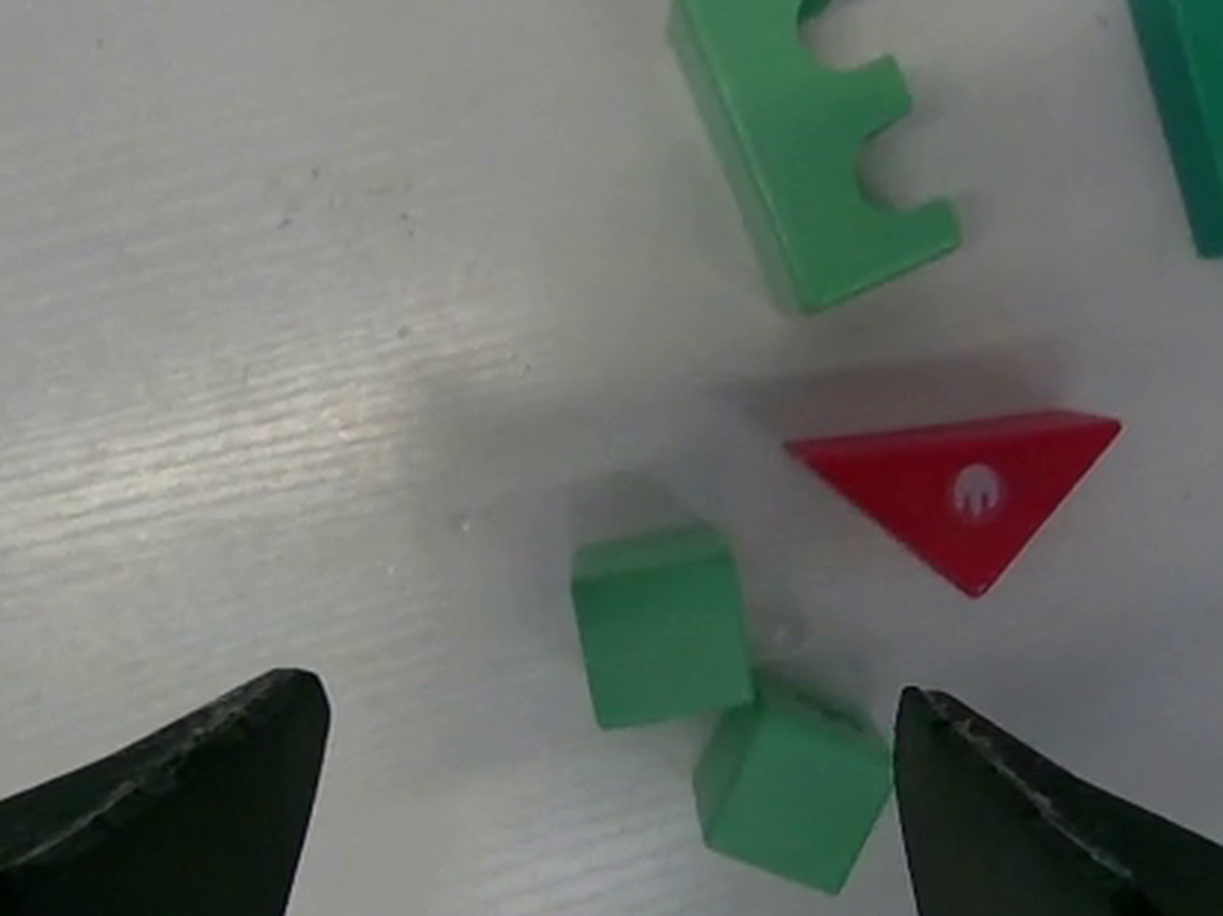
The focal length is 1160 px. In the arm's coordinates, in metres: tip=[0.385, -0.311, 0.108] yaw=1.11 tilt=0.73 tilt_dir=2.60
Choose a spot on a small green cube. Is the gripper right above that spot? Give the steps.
Small green cube: at (797, 773)
Where the gripper would land: (591, 614)
Error right in the picture ≈ 0.039 m
Error up in the picture ≈ -0.031 m
Picture right, in the arm's axes = (cos(yaw), sin(yaw)) = (cos(1.11), sin(1.11)) = (0.445, 0.896)
Picture up, in the arm's axes = (-sin(yaw), cos(yaw)) = (-0.896, 0.445)
Move = error right * picture right + error up * picture up = 0.039 * (0.445, 0.896) + (-0.031) * (-0.896, 0.445) = (0.045, 0.021) m
Goal = tip + move = (0.385, -0.311) + (0.045, 0.021) = (0.430, -0.290) m
Distance to move = sqrt(0.045^2 + 0.021^2) = 0.050 m
Lined up (within 0.02 m)? 0.050 >= 0.02, so no
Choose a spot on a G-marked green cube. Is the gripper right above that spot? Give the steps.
G-marked green cube: at (658, 596)
Where the gripper would land: (591, 614)
Error right in the picture ≈ 0.013 m
Error up in the picture ≈ 0.003 m
Picture right, in the arm's axes = (cos(yaw), sin(yaw)) = (cos(1.11), sin(1.11)) = (0.445, 0.896)
Picture up, in the arm's axes = (-sin(yaw), cos(yaw)) = (-0.896, 0.445)
Move = error right * picture right + error up * picture up = 0.013 * (0.445, 0.896) + 0.003 * (-0.896, 0.445) = (0.003, 0.013) m
Goal = tip + move = (0.385, -0.311) + (0.003, 0.013) = (0.388, -0.298) m
Distance to move = sqrt(0.003^2 + 0.013^2) = 0.013 m
Lined up (within 0.02 m)? 0.013 < 0.02, so yes
